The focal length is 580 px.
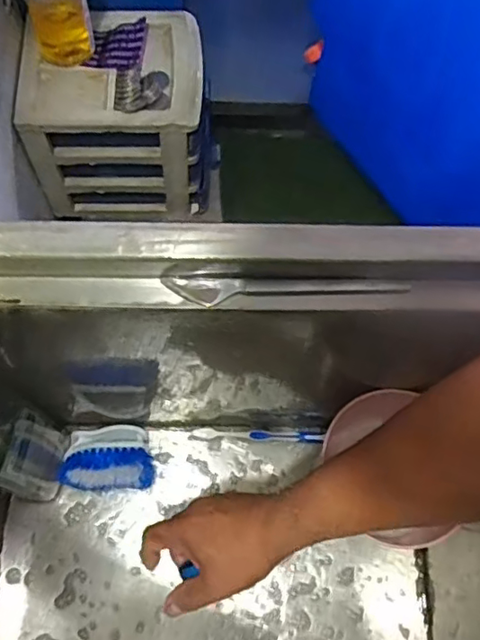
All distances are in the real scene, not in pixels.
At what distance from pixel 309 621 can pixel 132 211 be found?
52.6 centimetres

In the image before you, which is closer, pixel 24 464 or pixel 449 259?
pixel 449 259

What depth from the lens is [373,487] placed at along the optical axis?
0.377m

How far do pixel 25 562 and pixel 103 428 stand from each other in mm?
183

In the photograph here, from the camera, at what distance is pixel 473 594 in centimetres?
72.7

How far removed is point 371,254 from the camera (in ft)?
1.273

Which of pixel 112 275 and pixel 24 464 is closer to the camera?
pixel 112 275

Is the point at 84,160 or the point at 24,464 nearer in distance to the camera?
the point at 84,160

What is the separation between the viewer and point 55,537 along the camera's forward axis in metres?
0.707

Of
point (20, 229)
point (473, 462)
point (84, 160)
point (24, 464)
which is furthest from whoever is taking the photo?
point (24, 464)

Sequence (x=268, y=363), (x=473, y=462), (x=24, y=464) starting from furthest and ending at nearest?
(x=268, y=363) → (x=24, y=464) → (x=473, y=462)

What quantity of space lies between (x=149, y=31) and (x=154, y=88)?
70 mm

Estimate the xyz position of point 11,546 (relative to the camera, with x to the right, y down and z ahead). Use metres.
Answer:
(-0.279, 0.276, 0.701)

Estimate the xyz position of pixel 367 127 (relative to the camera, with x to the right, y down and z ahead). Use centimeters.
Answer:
(13.5, -20.4, 62.7)

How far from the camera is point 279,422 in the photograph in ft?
2.508

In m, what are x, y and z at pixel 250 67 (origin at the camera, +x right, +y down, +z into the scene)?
(0.014, -0.345, 0.809)

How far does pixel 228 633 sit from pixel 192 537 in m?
0.282

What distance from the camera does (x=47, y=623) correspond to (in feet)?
2.218

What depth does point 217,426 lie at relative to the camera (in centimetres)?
75.7

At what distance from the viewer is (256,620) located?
0.684 m

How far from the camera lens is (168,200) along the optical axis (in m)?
0.663

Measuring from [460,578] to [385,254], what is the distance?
54.1cm

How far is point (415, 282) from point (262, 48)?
0.534 meters
